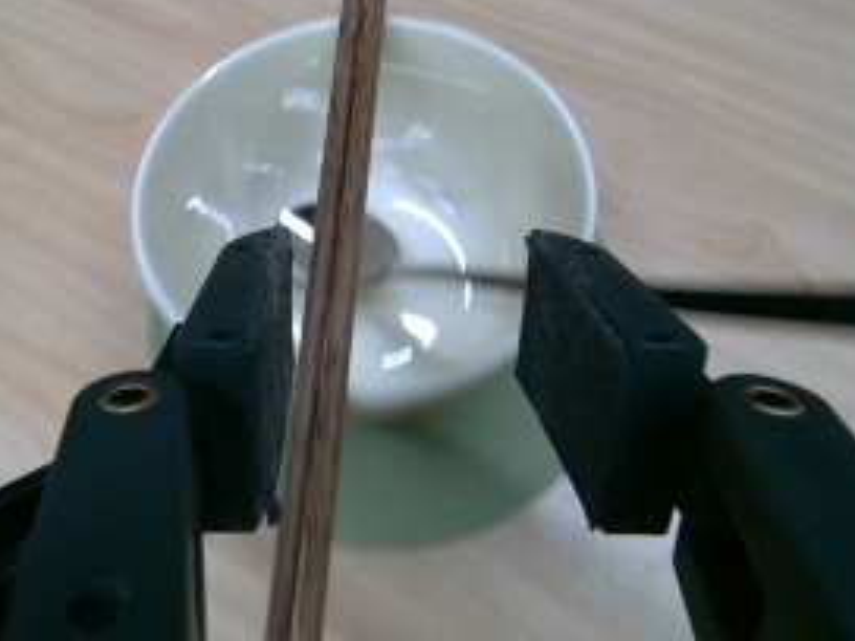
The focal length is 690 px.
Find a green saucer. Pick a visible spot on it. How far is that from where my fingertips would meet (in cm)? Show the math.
Where the fingertips would meet: pixel (408, 303), depth ≈ 11.2 cm
Green saucer: pixel (444, 466), depth ≈ 20.6 cm
Ahead = object depth - fingertip depth = 20.6 - 11.2 = 9.4 cm
Right of the fingertips ≈ 1.9 cm
Down from the fingertips ≈ 5.5 cm
Straight-line distance = √(ahead² + right² + down²) = √(9.4² + 1.9² + 5.5²) = 11.1 cm
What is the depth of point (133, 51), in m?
0.309
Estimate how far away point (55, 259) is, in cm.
25.7
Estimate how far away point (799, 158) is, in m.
0.259
